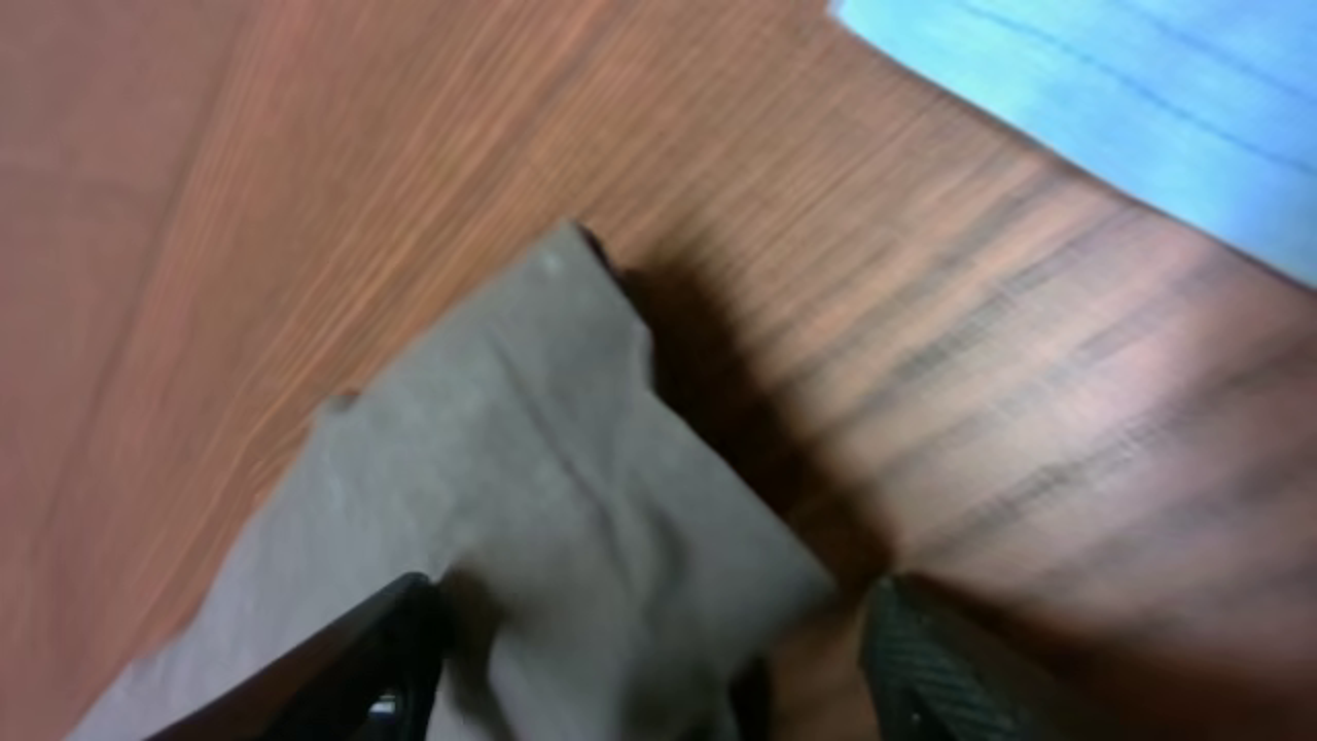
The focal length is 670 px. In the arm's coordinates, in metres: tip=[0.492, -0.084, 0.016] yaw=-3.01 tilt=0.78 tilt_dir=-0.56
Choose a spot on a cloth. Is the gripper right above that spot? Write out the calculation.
Cloth: at (1159, 85)
Going straight down, the gripper lands at: (746, 573)
Gap right in the picture ≈ 0.059 m
Gap up in the picture ≈ 0.067 m
Picture right, in the arm's axes = (cos(yaw), sin(yaw)) = (cos(-3.01), sin(-3.01)) = (-0.991, -0.131)
Picture up, in the arm's axes = (-sin(yaw), cos(yaw)) = (0.131, -0.991)
Move = gap right * picture right + gap up * picture up = 0.059 * (-0.991, -0.131) + 0.067 * (0.131, -0.991) = (-0.050, -0.074) m
Target = tip + move = (0.492, -0.084) + (-0.050, -0.074) = (0.442, -0.158) m
Length of the move = sqrt((-0.050)^2 + (-0.074)^2) = 0.089 m
Lined up (within 0.02 m)? 0.089 >= 0.02, so no
